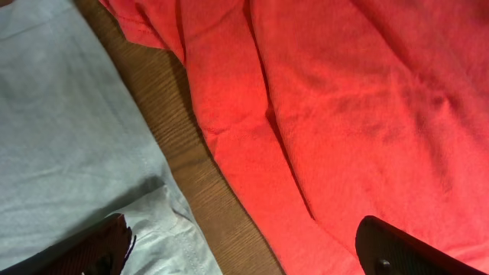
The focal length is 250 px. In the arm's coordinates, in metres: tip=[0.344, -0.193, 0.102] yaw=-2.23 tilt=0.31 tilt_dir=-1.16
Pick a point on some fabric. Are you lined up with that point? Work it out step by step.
Fabric: at (84, 165)
Spot straight below the gripper: (223, 161)
Error right in the image: about -0.105 m
Error up in the image: about -0.002 m
Image right, in the arm's axes = (cos(yaw), sin(yaw)) = (cos(-2.23), sin(-2.23)) = (-0.612, -0.790)
Image up, in the arm's axes = (-sin(yaw), cos(yaw)) = (0.790, -0.612)
Move = error right * image right + error up * image up = -0.105 * (-0.612, -0.790) + (-0.002) * (0.790, -0.612) = (0.063, 0.084) m
Goal = tip + move = (0.344, -0.193) + (0.063, 0.084) = (0.407, -0.109) m
Distance to move = sqrt(0.063^2 + 0.084^2) = 0.105 m
Lined up (within 0.02 m)? 0.105 >= 0.02, so no
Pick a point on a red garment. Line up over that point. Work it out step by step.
Red garment: at (340, 83)
Spot straight below the gripper: (223, 161)
Error right in the image: about 0.095 m
Error up in the image: about 0.061 m
Image right, in the arm's axes = (cos(yaw), sin(yaw)) = (cos(-2.23), sin(-2.23)) = (-0.612, -0.790)
Image up, in the arm's axes = (-sin(yaw), cos(yaw)) = (0.790, -0.612)
Move = error right * image right + error up * image up = 0.095 * (-0.612, -0.790) + 0.061 * (0.790, -0.612) = (-0.010, -0.112) m
Goal = tip + move = (0.344, -0.193) + (-0.010, -0.112) = (0.334, -0.305) m
Distance to move = sqrt((-0.010)^2 + (-0.112)^2) = 0.112 m
Lined up already (within 0.02 m)? 0.112 >= 0.02, so no
